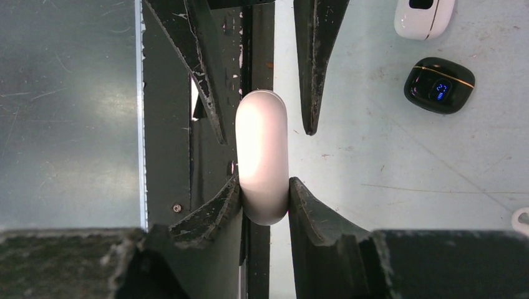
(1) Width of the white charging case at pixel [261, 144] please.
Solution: ~2.2 centimeters
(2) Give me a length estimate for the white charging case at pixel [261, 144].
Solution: ~6.3 centimeters
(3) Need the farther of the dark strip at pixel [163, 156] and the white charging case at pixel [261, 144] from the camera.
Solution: the dark strip
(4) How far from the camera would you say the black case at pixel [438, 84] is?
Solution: ~23.3 centimeters
